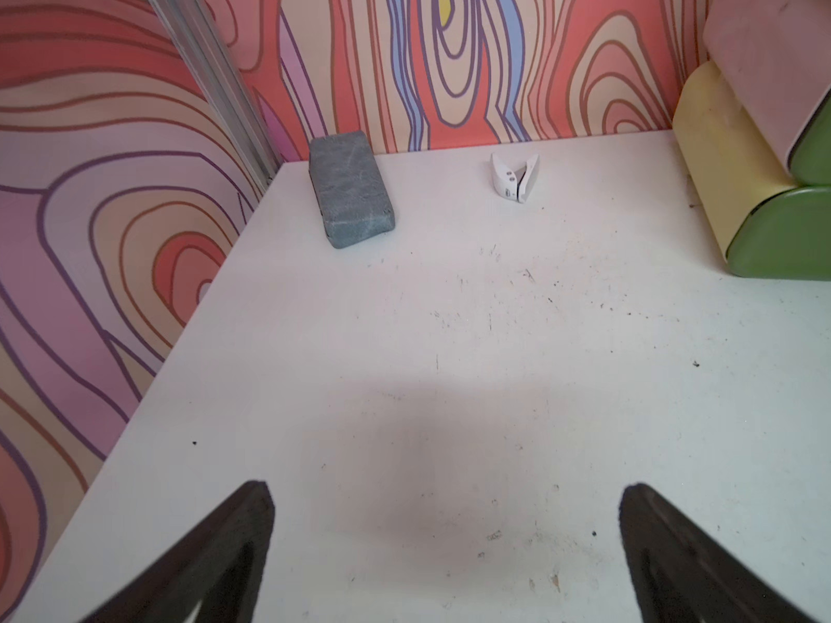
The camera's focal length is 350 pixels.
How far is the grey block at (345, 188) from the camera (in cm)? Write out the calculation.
Real span ≈ 7.0 cm
Edges: (316, 196), (382, 178)
Apparent span = √((382 - 316)² + (196 - 178)²) = 68 px
Distance = focal length · real span / apparent span = 350 · 7.0 / 68 = 36.0 cm
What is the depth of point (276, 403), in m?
0.26
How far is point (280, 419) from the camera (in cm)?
24.9
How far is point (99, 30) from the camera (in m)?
0.30
